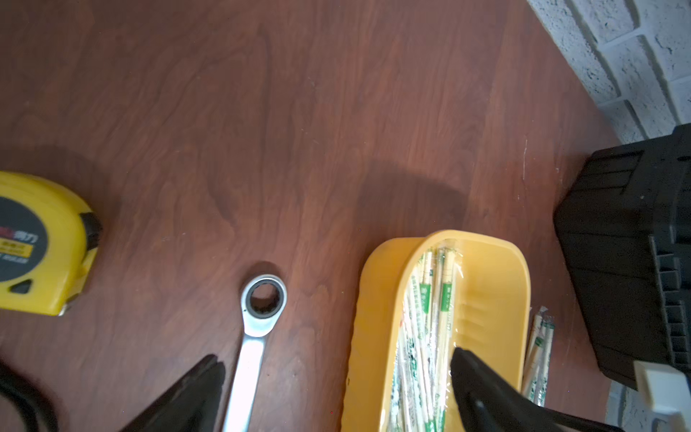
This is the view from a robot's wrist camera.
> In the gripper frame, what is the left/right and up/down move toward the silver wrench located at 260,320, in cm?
Move the gripper 5.5cm to the left and 4.4cm down.
